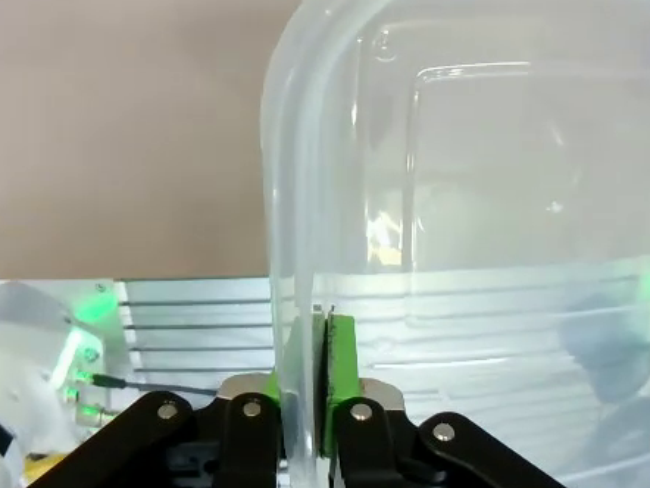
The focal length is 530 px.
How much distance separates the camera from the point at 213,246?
0.346 metres

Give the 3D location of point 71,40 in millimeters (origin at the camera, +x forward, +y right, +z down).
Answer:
(277, -150, -121)

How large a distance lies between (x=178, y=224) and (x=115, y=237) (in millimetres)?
46

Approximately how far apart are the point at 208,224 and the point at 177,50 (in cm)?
11.3

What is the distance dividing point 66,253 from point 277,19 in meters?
0.212

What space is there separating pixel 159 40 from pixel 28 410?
0.357 meters

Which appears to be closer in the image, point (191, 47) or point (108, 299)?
point (191, 47)

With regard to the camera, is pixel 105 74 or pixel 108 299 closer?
pixel 105 74

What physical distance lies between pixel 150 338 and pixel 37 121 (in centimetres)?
30.2

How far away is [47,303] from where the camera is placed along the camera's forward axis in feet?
1.641

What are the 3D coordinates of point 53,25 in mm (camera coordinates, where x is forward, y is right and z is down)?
(271, -161, -131)

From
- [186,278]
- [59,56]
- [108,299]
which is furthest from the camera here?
[108,299]

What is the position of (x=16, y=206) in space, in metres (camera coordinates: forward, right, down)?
(0.322, -0.210, -0.024)

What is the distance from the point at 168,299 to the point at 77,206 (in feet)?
0.684

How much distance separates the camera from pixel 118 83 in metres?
0.292

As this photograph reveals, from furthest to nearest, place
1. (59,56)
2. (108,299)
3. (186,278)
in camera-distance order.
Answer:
1. (108,299)
2. (186,278)
3. (59,56)

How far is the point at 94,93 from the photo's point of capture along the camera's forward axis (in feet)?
0.962

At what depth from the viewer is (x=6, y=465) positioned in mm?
367

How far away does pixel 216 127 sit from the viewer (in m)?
0.310

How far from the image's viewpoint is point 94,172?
316mm

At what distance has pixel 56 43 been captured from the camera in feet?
0.906

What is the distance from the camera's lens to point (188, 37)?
0.931ft

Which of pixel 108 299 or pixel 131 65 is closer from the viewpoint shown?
pixel 131 65
